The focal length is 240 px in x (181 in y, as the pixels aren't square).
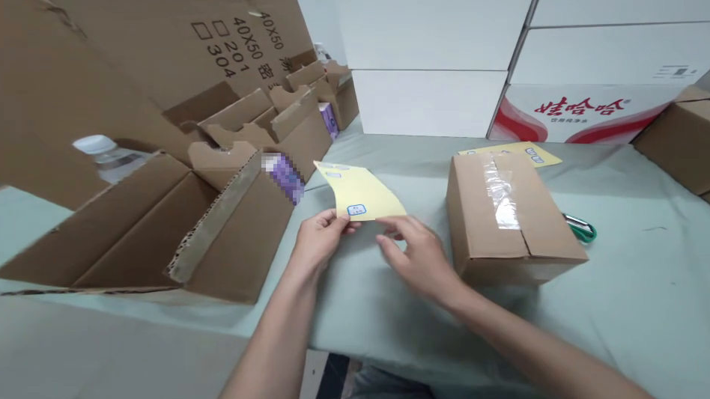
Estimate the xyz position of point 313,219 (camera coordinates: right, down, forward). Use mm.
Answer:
(-55, 35, 346)

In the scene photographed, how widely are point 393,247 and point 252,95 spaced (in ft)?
1.637

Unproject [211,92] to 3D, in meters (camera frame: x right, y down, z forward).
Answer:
(-0.251, -0.250, 0.435)

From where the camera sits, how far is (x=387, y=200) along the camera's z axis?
1.329ft

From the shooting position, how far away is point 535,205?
0.248 meters

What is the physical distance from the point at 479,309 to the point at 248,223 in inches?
12.05

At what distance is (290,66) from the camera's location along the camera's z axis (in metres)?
0.600

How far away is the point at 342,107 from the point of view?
2.147 feet

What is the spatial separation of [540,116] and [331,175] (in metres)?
0.520

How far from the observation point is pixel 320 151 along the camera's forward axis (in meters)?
0.605

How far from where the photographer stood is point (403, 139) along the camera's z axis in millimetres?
645

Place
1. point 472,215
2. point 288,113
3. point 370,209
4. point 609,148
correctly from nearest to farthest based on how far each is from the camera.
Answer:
point 472,215 < point 370,209 < point 288,113 < point 609,148

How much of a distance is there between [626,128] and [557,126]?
0.154 metres

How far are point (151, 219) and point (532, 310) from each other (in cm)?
51.6

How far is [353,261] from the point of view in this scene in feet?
1.261

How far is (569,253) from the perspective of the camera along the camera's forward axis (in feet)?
0.685

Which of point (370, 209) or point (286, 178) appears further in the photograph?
point (286, 178)

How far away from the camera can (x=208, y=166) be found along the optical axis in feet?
1.303

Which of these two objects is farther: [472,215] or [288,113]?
[288,113]

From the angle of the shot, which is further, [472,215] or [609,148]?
[609,148]

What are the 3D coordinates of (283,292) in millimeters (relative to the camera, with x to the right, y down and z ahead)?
(-74, 131, 296)

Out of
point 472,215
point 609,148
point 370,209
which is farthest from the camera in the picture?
point 609,148

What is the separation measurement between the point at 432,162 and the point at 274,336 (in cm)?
47.7
